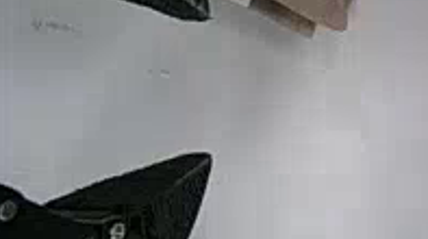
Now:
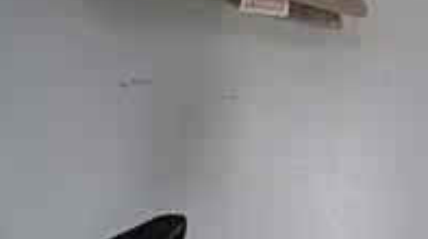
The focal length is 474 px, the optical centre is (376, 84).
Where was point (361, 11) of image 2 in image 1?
[341, 26]
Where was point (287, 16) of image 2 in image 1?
[248, 7]
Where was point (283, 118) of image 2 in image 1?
[216, 111]
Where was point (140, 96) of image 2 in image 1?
[52, 44]
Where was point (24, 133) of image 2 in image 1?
out of view
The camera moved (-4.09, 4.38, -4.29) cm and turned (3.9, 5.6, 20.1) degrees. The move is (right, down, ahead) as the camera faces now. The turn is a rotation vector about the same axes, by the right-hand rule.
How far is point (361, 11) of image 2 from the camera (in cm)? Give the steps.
Match in image 1: (341, 26)
Lens distortion: small
With the camera's turn undone = (341, 26) rotated by (-3.9, -5.6, -20.1) degrees = (283, 81)
Parallax in x = 283 - 361 = -78 px
Pixels from centre = 283 - 376 = -93 px
Depth = (focal length * move right - pixels from centre * move ahead) / parallax = (474 * (-4.09) - (-93) * (-4.29)) / (-78) = (-1938.66 - 398.97) / (-78) = -2337.63 / (-78) = 30.0 cm
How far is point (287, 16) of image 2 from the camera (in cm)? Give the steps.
Match in image 1: (248, 7)
Lens distortion: small
With the camera's turn undone = (248, 7) rotated by (-3.9, -5.6, -20.1) degrees = (185, 95)
Parallax in x = 185 - 287 = -102 px
Pixels from centre = 185 - 376 = -191 px
Depth = (focal length * move right - pixels from centre * move ahead) / parallax = (474 * (-4.09) - (-191) * (-4.29)) / (-102) = (-1938.66 - 819.39) / (-102) = -2758.05 / (-102) = 27.0 cm
